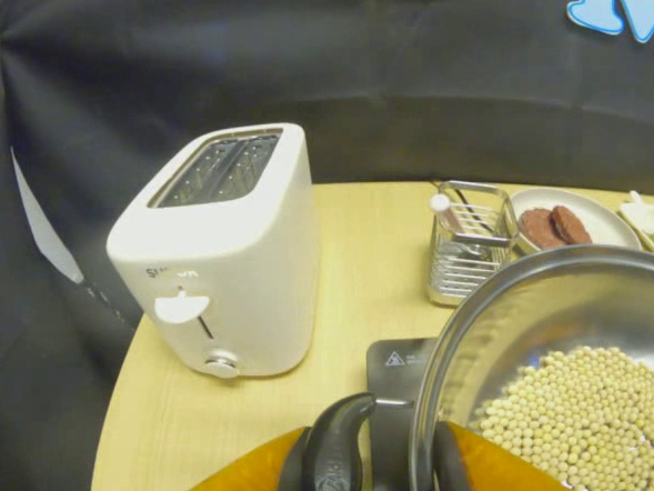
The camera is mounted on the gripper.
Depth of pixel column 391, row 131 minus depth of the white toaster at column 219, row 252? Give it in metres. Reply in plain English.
The gap is 0.300 metres.
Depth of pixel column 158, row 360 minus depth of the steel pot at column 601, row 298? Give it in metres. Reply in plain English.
The gap is 0.144 metres.
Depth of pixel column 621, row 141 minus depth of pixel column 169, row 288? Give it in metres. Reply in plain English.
The gap is 0.237 metres.
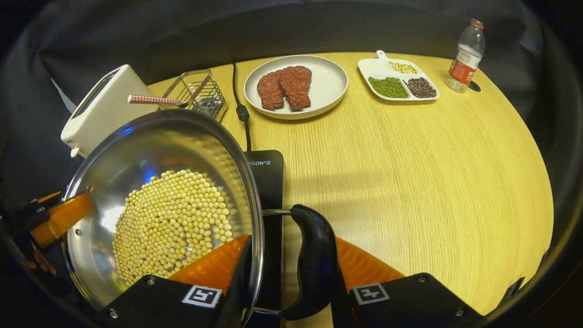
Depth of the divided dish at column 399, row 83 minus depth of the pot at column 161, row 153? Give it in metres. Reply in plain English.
The gap is 0.154 metres.
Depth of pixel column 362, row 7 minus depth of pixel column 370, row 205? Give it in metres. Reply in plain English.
The gap is 0.057 metres.
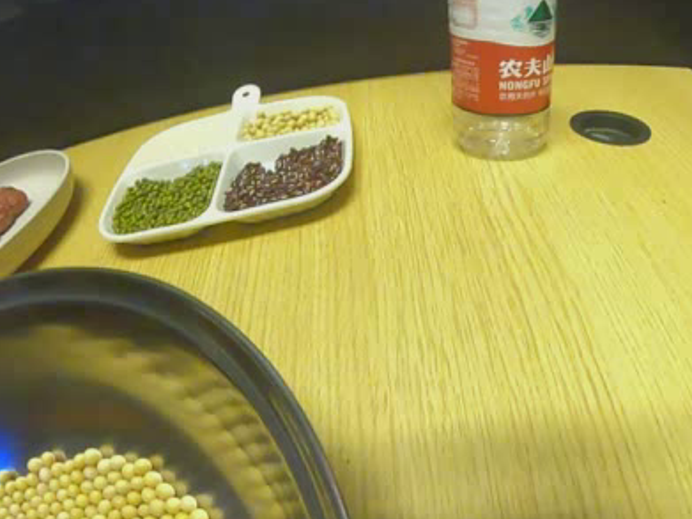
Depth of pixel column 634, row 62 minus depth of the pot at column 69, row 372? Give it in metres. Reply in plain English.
The gap is 0.262 metres.
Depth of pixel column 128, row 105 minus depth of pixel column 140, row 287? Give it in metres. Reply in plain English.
The gap is 0.319 metres.
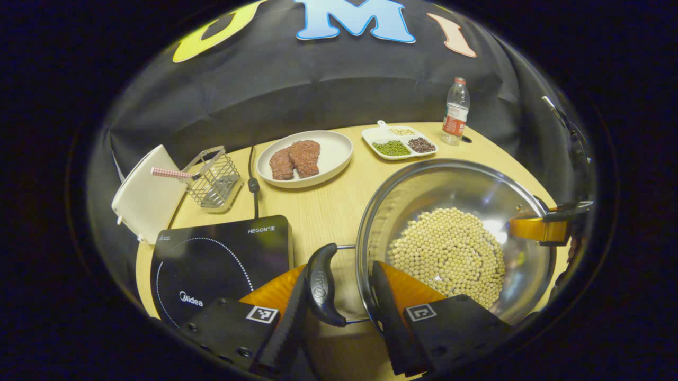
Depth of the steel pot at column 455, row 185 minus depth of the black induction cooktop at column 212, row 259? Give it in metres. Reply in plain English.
The gap is 0.069 metres.
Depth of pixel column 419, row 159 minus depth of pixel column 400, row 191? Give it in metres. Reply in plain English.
The gap is 0.144 metres.
